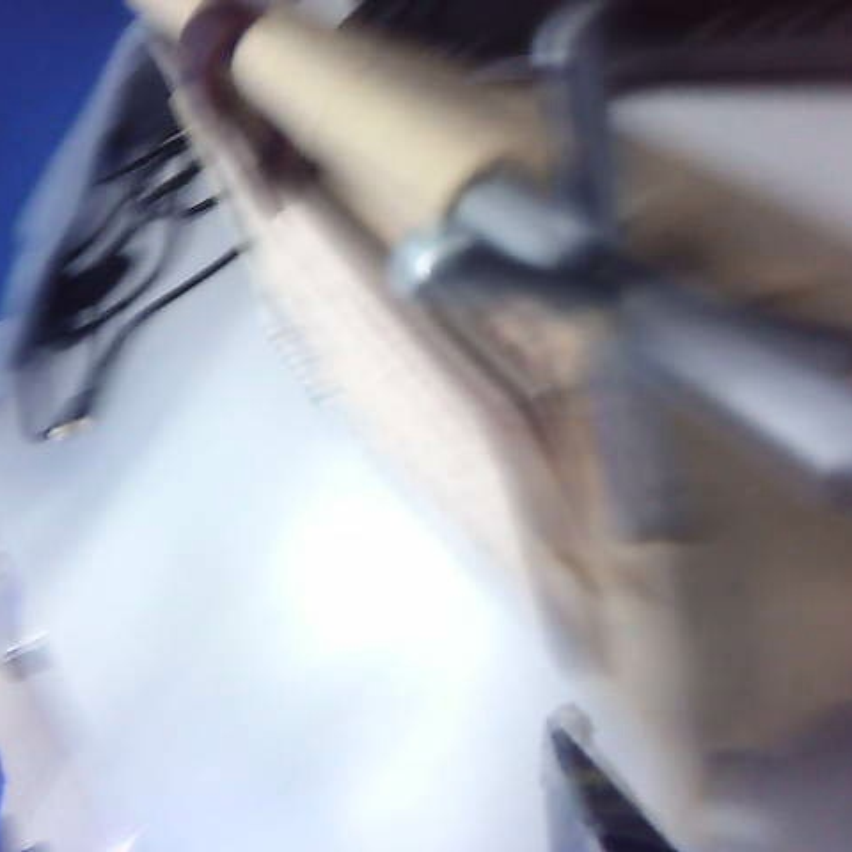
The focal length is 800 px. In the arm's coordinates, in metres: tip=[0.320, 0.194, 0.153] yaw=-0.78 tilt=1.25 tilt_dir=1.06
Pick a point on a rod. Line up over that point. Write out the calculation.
Rod: at (549, 213)
Spot straight below the gripper: below the picture
Gap right in the picture ≈ 0.048 m
Gap up in the picture ≈ 0.046 m
Picture right, in the arm's axes = (cos(yaw), sin(yaw)) = (cos(-0.78), sin(-0.78)) = (0.711, -0.703)
Picture up, in the arm's axes = (-sin(yaw), cos(yaw)) = (0.703, 0.711)
Move = gap right * picture right + gap up * picture up = 0.048 * (0.711, -0.703) + 0.046 * (0.703, 0.711) = (0.066, -0.001) m
Target = tip + move = (0.320, 0.194) + (0.066, -0.001) = (0.386, 0.193) m
Distance to move = sqrt(0.066^2 + (-0.001)^2) = 0.066 m
Lined up before the move (within 0.02 m)? 0.066 >= 0.02, so no
